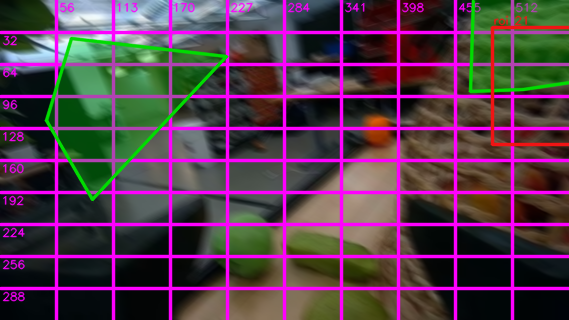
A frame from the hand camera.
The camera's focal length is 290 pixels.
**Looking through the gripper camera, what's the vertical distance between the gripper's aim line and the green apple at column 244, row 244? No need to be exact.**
down 16 centimetres

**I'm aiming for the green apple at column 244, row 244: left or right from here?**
left

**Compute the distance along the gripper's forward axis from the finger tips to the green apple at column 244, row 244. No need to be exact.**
20 centimetres

